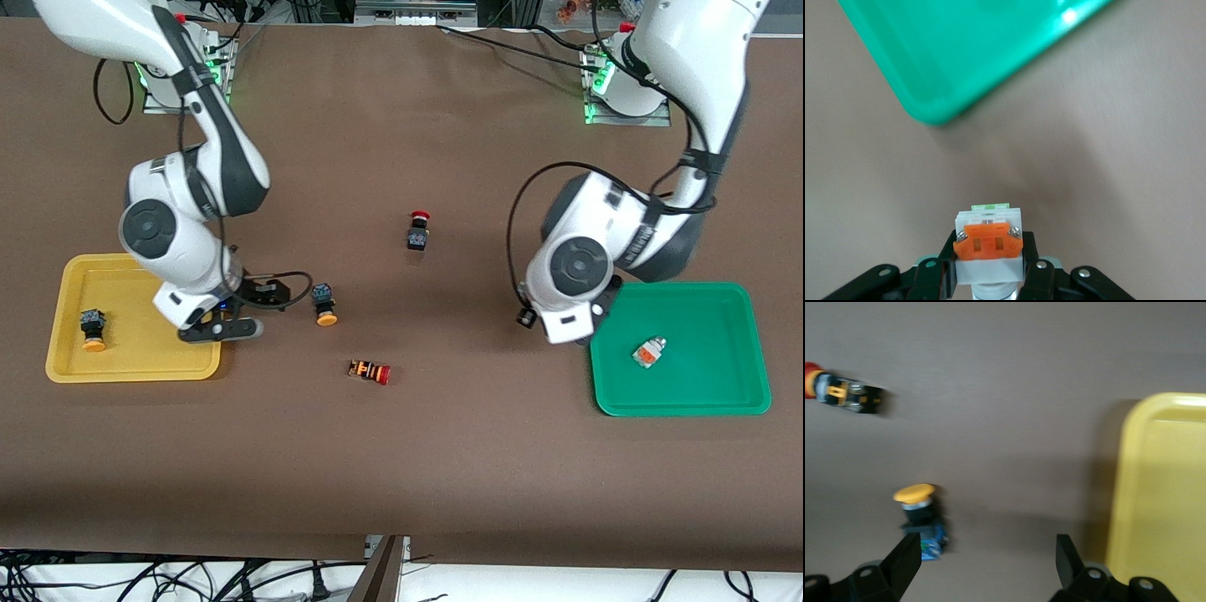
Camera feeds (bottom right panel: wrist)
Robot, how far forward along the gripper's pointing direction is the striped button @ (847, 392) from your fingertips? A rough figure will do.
Close to 0.09 metres.

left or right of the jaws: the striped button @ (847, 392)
I'd say left.

